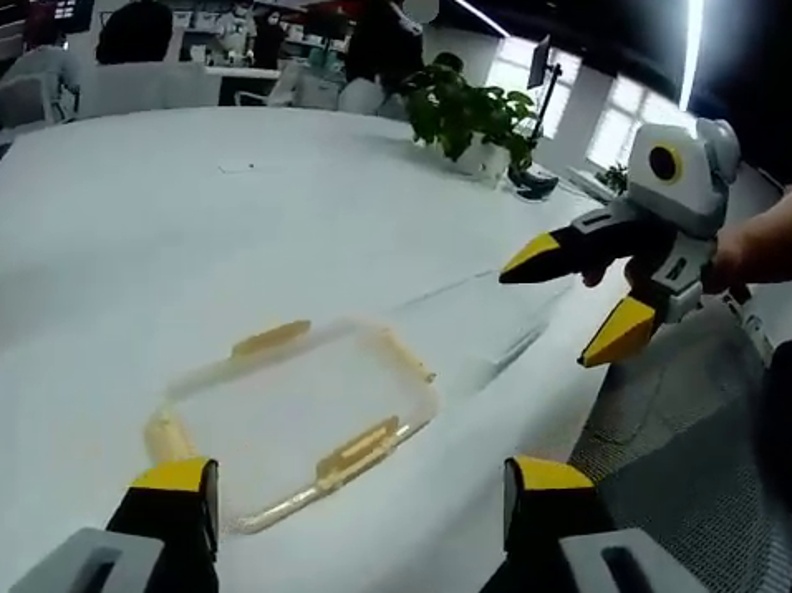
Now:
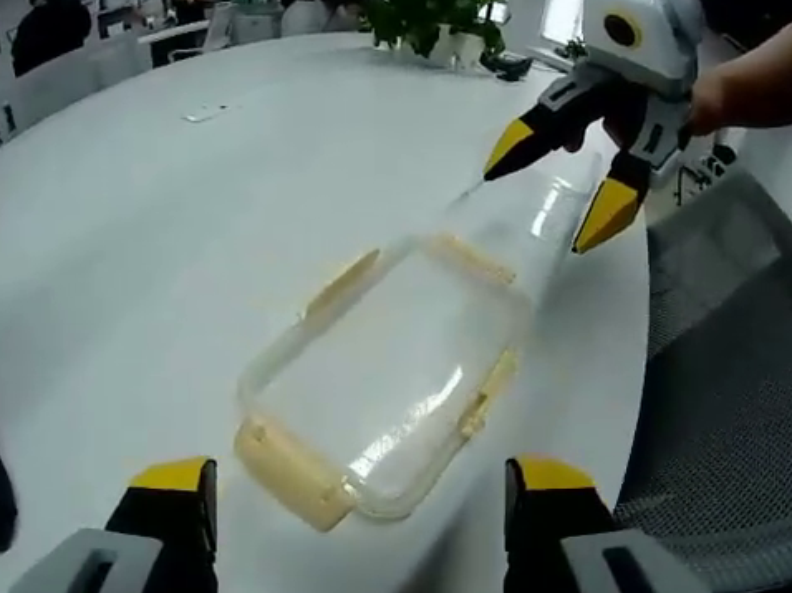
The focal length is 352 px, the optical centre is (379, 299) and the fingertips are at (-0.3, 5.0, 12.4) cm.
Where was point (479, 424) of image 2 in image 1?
[340, 485]
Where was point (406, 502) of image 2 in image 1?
[257, 523]
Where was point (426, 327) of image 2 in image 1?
[331, 397]
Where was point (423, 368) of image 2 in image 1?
[313, 427]
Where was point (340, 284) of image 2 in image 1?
[266, 339]
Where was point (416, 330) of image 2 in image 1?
[322, 397]
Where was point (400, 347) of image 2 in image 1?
[302, 405]
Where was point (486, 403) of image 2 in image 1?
[348, 470]
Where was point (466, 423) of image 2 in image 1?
[327, 479]
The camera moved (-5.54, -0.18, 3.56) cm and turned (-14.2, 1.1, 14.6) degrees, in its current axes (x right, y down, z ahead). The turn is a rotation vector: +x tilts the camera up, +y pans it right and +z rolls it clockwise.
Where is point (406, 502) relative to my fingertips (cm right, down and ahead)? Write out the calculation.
Match in image 1: (257, 523)
Lens distortion: too large to triangulate
Depth: about 14.1 cm
Right of the camera: about 1.3 cm
Down from the camera: about 9.3 cm
From the fingertips = (right, down, depth) - fingertips = (1.3, 9.3, 14.1) - (-0.3, 5.0, 12.4) = (1.6, 4.3, 1.7) cm
Between the fingers? no
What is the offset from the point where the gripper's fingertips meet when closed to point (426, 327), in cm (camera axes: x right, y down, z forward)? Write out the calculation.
Match in image 1: (331, 397)
Lens distortion: small
With the camera's turn undone = (331, 397) rotated by (14.2, -1.1, -14.6) degrees = (341, 318)
Parallax in x = 341 - 426 = -85 px
Pixels from centre = 341 - 379 = -38 px
Depth = (focal length * move right - pixels from centre * move ahead) / parallax = (352 * (-5.54) - (-38) * 3.56) / (-85) = (-1950.08 - (-135.28)) / (-85) = -1814.8 / (-85) = 21.4 cm
Right of the camera = (x - centre x) * depth / focal length = (426 - 379) * 21.4 / 352 = 2.9 cm
Down from the camera = (y - centre y) * depth / focal length = (327 - 299) * 21.4 / 352 = 1.7 cm
From the fingertips = (right, down, depth) - fingertips = (2.9, 1.7, 21.4) - (-0.3, 5.0, 12.4) = (3.2, -3.3, 9.0) cm
Between the fingers? no
